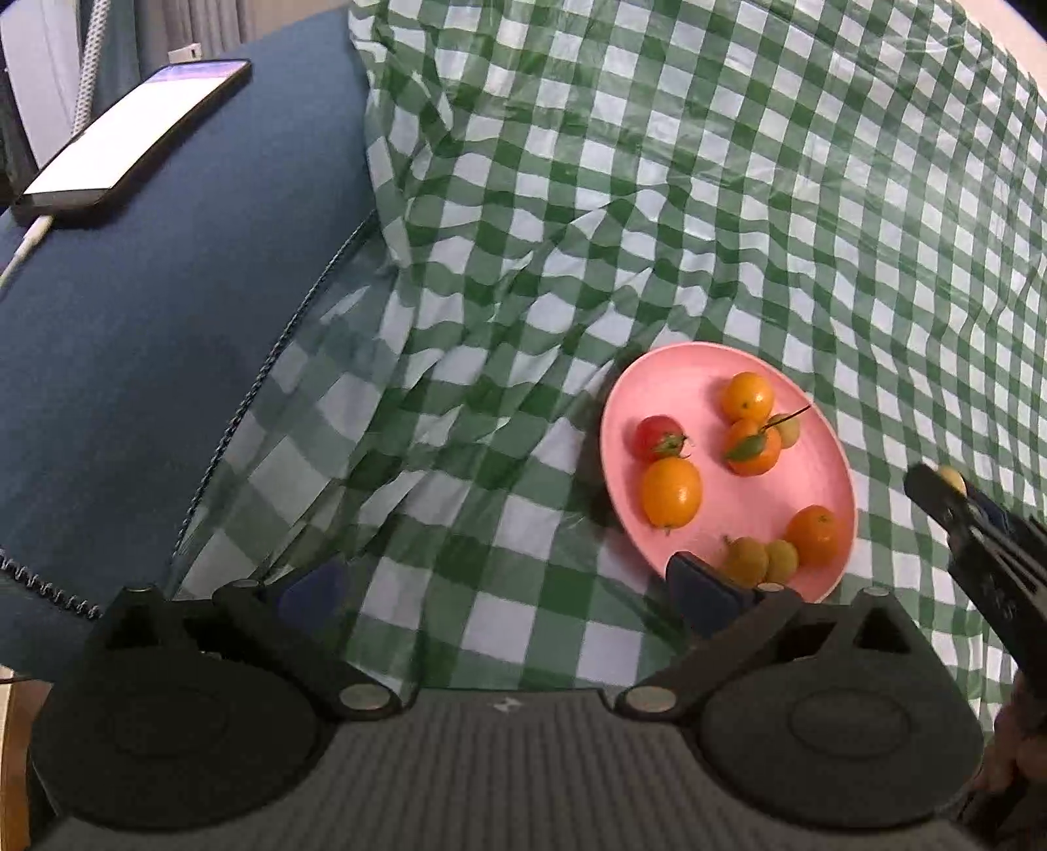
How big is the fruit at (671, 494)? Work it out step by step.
Physical size ≈ 4.0 cm
Endpoints: (671, 457), (671, 528)
Apparent size = 528 − 457 = 71 px
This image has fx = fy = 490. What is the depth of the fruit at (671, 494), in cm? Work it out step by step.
Distance = focal length × physical size ÷ apparent size = 490 × 4.0 ÷ 71 = 27.6 cm
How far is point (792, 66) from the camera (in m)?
0.35
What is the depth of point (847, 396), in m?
0.36
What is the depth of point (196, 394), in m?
0.19
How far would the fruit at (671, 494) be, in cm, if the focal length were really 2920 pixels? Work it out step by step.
Distance = focal length × physical size ÷ apparent size = 2920 × 4.0 ÷ 71 = 164.5 cm
